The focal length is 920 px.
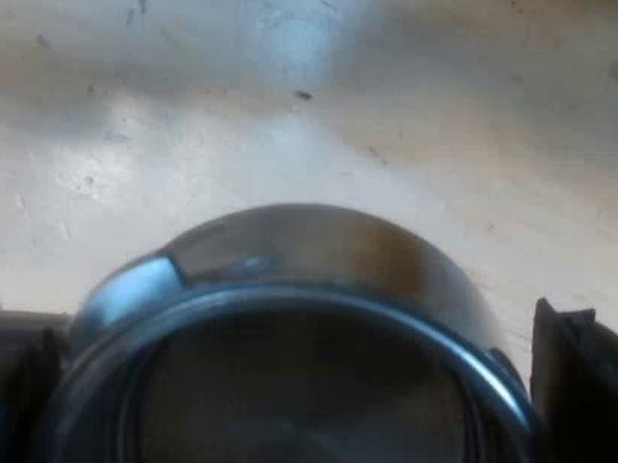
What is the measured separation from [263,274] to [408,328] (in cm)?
1.6

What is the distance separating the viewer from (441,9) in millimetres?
249

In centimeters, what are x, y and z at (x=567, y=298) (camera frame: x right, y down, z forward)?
(7.5, 1.9, 26.9)

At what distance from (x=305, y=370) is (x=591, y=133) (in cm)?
15.6

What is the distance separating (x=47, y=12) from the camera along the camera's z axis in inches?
10.39

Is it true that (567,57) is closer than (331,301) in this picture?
No

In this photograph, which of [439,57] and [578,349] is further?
[439,57]

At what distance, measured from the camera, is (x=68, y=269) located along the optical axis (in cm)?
28.7

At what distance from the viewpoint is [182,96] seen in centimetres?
26.6

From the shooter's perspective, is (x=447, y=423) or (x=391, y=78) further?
(x=391, y=78)

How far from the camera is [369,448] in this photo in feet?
0.423

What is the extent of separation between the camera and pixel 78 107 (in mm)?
271

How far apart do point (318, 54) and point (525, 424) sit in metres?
0.174

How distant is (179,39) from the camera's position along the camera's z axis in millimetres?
261

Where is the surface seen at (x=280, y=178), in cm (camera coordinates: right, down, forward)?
(-0.8, -1.6, 26.9)

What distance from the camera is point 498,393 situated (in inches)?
3.83

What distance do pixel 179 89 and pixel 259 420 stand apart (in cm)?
15.5

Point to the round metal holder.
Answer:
(301, 247)
